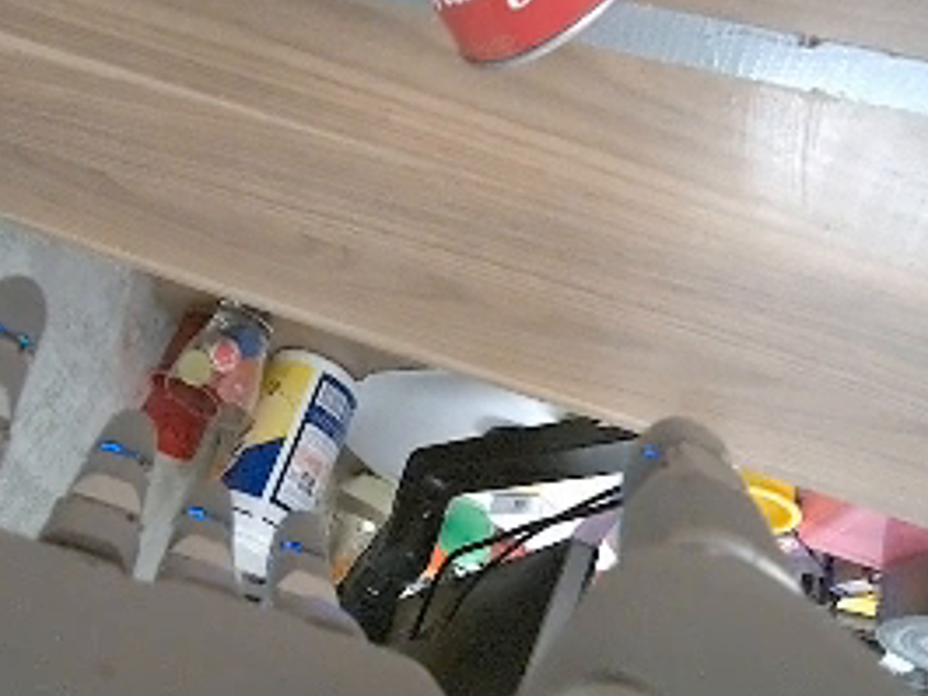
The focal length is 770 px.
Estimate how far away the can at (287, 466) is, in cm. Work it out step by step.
Physical size ≈ 9.9 cm
Edge pixels: (238, 447), (330, 483)
Apparent size = √((330 − 238)² + (483 − 447)²) = 99 px
Distance from the camera = focal length × physical size / apparent size = 770 × 9.9 / 99 = 77.0 cm
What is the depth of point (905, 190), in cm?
27.9
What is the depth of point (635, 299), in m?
0.378
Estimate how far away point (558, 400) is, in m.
0.481
